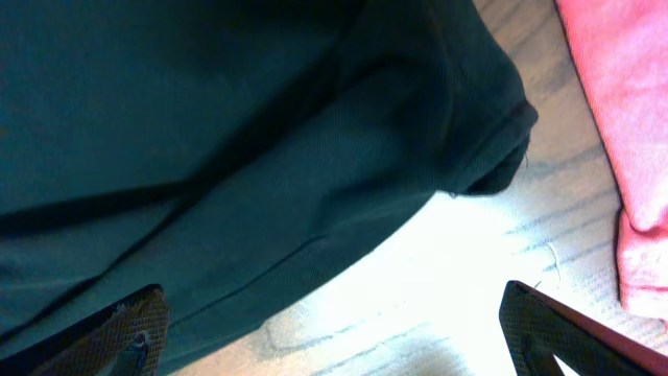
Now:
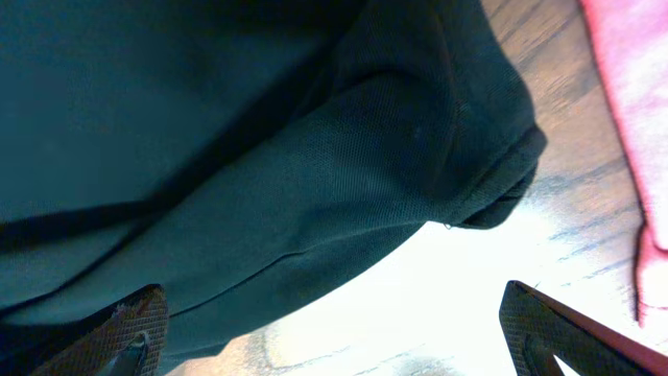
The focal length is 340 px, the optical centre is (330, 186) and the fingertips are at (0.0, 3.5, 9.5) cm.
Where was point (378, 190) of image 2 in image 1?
[389, 166]
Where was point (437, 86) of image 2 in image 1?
[436, 68]
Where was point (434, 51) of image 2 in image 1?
[430, 38]
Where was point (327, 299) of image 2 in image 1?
[344, 276]
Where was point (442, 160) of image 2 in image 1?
[443, 134]
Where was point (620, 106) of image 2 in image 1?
[595, 95]
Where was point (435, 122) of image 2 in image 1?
[436, 100]
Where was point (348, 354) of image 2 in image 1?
[350, 335]
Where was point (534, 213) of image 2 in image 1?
[521, 197]
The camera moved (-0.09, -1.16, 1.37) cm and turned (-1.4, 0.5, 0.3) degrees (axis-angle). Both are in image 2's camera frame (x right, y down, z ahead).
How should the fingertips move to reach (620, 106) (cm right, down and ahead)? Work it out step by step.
Match in image 1: (595, 95)
Lens distortion: small
Corrected for the turn = (595, 95) rotated by (1.4, -0.5, -0.3) degrees = (592, 85)
Shift in x = 592 - 620 = -28 px
Pixels from centre = 592 - 330 = 262 px
Depth = (focal length × move right - pixels from centre × move ahead) / shift = (340 × (-0.09) - 262 × 1.37) / (-28) = (-30.6 - 358.94) / (-28) = -389.54 / (-28) = 13.9 cm
Right of the camera = (x - centre x) × depth / focal length = (620 - 330) × 13.9 / 340 = 11.9 cm
Down from the camera = (y - centre y) × depth / focal length = (106 - 186) × 13.9 / 340 = -3.3 cm
From the fingertips = (right, down, depth) - fingertips = (11.9, -3.3, 13.9) - (0.0, 3.5, 9.5) = (11.9, -6.8, 4.4) cm
Would the fingertips close on that exact spot? no
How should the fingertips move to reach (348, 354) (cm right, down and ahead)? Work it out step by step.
Match in image 1: (350, 335)
Lens distortion: small
Corrected for the turn = (350, 335) rotated by (1.4, -0.5, -0.3) degrees = (348, 325)
Shift in y = 325 - 354 = -29 px
Pixels from centre = 325 - 186 = 139 px
Depth = (focal length × move down - pixels from centre × move ahead) / shift = (340 × (-1.16) - 139 × 1.37) / (-29) = (-394.4 - 190.43) / (-29) = -584.83 / (-29) = 20.2 cm
Right of the camera = (x - centre x) × depth / focal length = (348 - 330) × 20.2 / 340 = 1.1 cm
Down from the camera = (y - centre y) × depth / focal length = (354 - 186) × 20.2 / 340 = 10.0 cm
From the fingertips = (right, down, depth) - fingertips = (1.1, 10.0, 20.2) - (0.0, 3.5, 9.5) = (1.1, 6.5, 10.7) cm
Would the fingertips close on that exact spot? no
